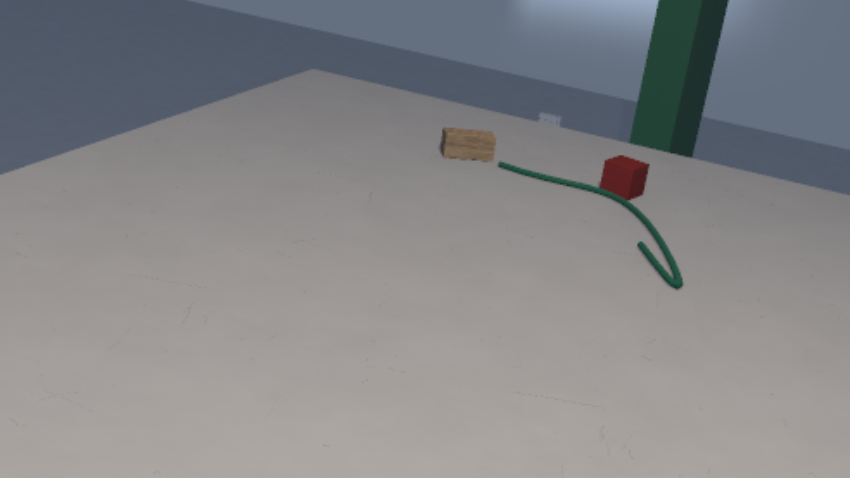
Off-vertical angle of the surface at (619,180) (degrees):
0°
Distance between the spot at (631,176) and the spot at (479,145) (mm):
172 mm
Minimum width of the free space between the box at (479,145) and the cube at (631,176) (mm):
124 mm
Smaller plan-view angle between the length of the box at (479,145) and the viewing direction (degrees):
78°
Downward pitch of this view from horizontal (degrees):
22°
